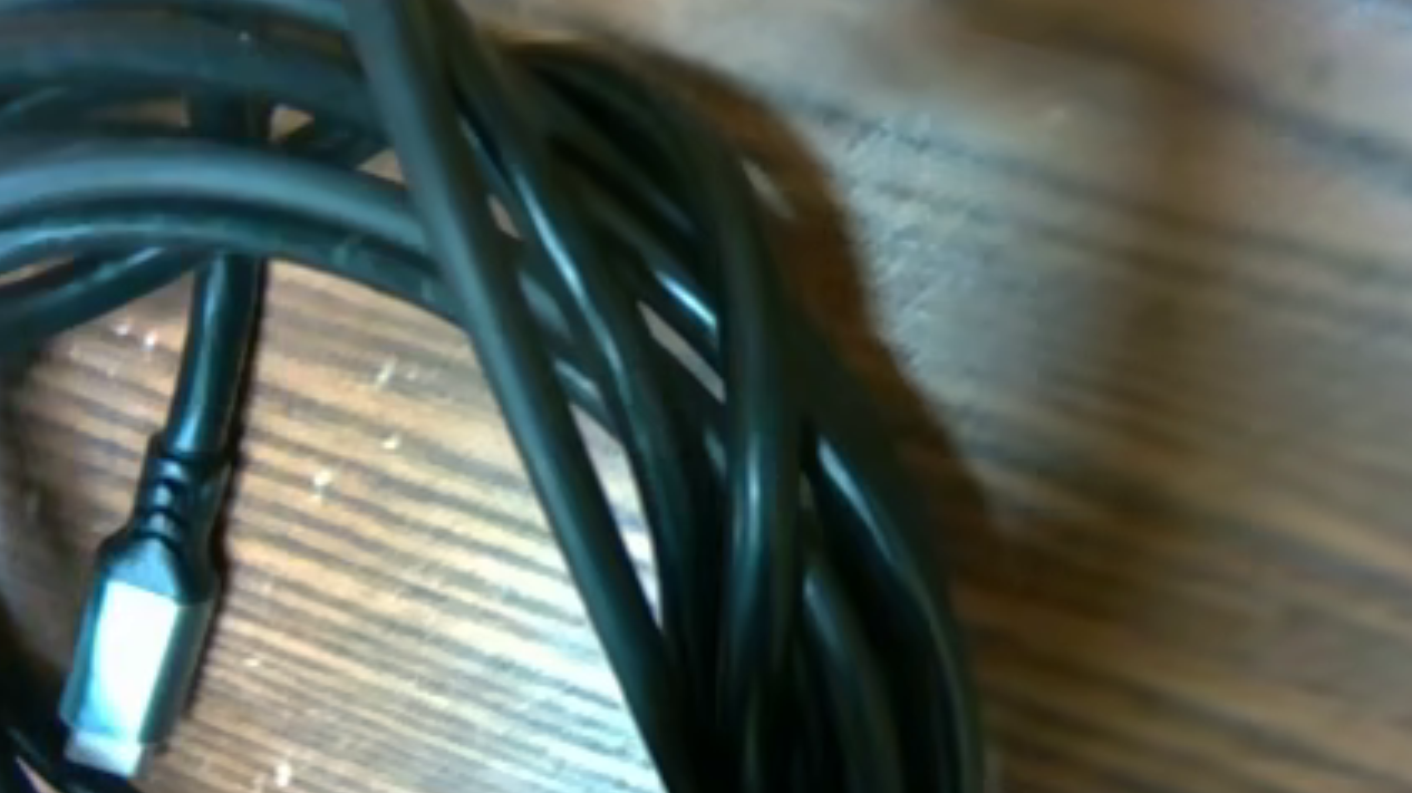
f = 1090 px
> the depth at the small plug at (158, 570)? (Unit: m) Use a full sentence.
From the lens, the small plug at (158, 570) is about 0.109 m away.
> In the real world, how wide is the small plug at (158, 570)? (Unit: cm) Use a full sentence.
The small plug at (158, 570) is approximately 1.2 cm in width.
